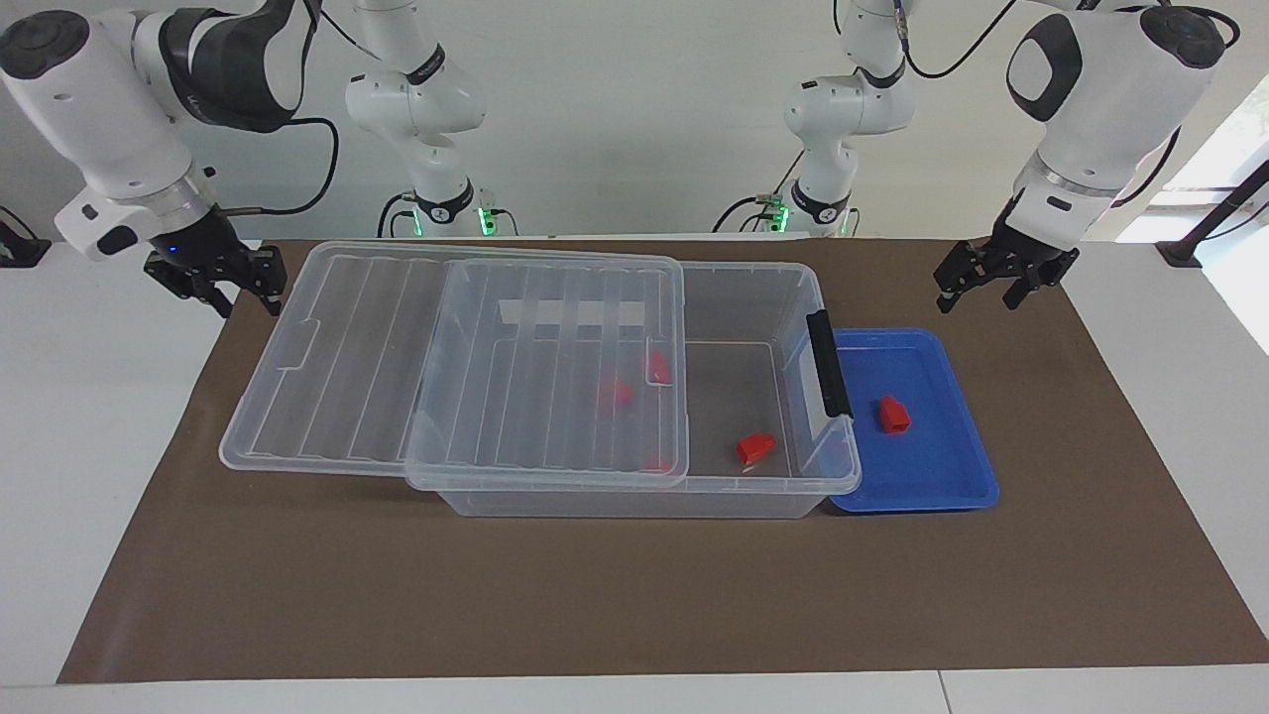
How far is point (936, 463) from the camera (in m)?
0.964
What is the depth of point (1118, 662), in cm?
80.7
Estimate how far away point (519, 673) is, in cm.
78.0
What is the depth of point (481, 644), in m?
0.804
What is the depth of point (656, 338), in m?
0.887
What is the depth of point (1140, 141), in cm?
52.9
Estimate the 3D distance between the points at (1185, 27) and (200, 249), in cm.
91.9
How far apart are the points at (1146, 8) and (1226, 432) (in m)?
0.871
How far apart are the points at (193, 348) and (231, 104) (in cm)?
69.3
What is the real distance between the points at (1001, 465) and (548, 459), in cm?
71.9
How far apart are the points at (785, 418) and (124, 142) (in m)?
0.893
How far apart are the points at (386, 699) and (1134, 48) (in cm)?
103.0
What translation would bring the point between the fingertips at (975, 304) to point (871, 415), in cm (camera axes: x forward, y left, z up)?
23.8, 3.8, -16.2
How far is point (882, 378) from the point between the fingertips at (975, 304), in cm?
30.3
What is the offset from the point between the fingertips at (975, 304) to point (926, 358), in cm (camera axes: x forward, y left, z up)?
29.9, -8.2, -6.8
